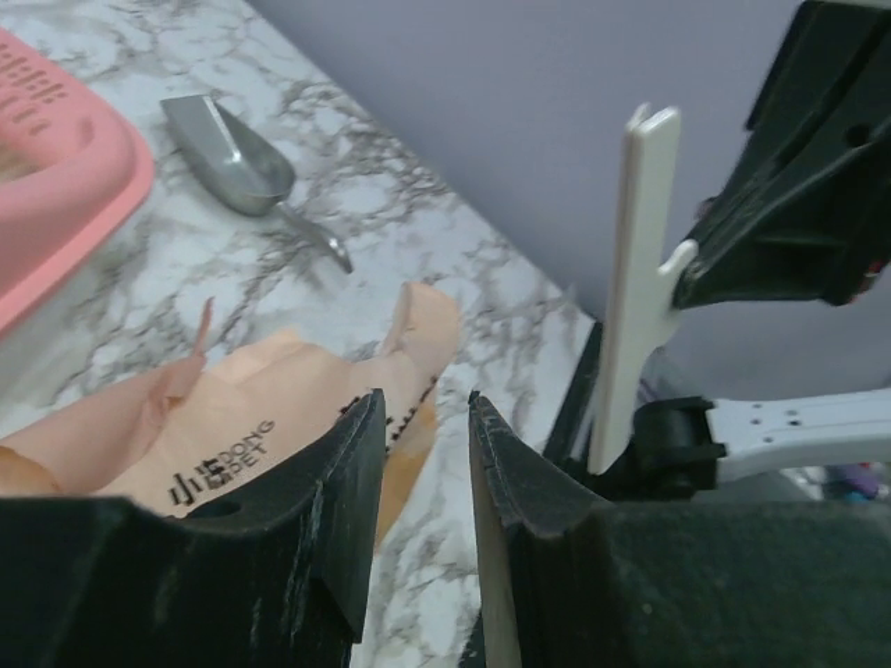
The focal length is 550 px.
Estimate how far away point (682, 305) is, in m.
0.19
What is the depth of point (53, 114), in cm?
36.0
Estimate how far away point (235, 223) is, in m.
0.51
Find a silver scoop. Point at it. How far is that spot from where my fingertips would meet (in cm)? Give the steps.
Where the fingertips would meet: at (425, 409), depth ≈ 14.9 cm
Silver scoop: at (242, 170), depth ≈ 54.7 cm
Ahead = object depth - fingertip depth = 54.7 - 14.9 = 39.8 cm
Right of the fingertips ≈ -20.2 cm
Down from the fingertips ≈ -19.0 cm
Straight-line distance = √(ahead² + right² + down²) = √(39.8² + (-20.2)² + (-19.0)²) = 48.5 cm
